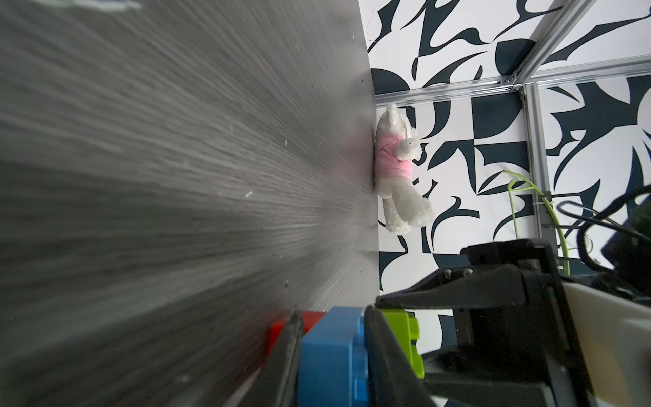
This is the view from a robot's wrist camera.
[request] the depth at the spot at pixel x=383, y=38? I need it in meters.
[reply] About 0.532 m.
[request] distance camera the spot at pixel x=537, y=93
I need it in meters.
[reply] About 0.632 m.
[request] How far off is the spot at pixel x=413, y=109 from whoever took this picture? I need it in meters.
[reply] About 0.727 m.
